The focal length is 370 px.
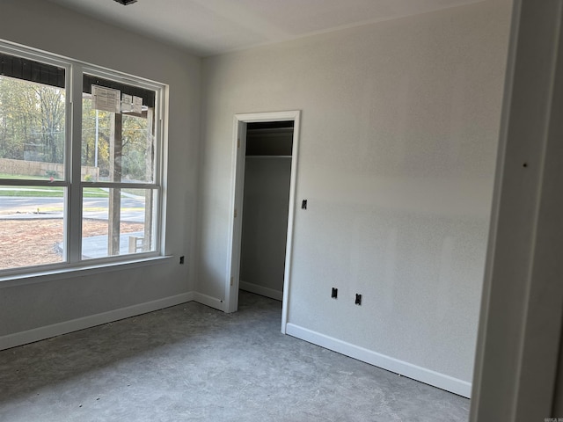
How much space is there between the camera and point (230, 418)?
2.38m

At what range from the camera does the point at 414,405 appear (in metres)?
2.65

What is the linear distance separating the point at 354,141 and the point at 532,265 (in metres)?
2.98

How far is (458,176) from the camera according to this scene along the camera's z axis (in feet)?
9.13

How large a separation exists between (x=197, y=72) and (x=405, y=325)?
350 centimetres

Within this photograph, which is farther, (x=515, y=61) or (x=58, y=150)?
(x=58, y=150)

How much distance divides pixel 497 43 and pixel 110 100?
133 inches

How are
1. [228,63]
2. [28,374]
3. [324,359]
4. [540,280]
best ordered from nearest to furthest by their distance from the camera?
[540,280], [28,374], [324,359], [228,63]

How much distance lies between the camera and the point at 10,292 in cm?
305

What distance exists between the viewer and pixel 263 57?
3.83 metres

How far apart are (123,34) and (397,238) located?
3199 millimetres

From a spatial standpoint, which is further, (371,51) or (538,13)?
(371,51)

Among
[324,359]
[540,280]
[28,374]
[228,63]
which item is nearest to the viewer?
[540,280]

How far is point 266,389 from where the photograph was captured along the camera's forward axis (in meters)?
2.74

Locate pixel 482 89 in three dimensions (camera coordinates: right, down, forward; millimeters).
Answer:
(1435, -870, 2662)

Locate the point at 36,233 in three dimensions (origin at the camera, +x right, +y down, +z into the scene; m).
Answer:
(-2.14, 0.20, 3.26)

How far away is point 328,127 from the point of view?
11.2ft

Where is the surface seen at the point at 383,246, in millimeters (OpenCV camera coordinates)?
(858, 301, 3148)

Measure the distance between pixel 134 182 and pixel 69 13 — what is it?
5.29ft

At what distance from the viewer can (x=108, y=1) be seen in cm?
300

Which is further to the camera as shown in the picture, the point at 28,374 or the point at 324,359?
the point at 324,359

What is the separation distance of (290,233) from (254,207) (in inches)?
57.4

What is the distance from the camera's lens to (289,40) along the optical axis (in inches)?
143
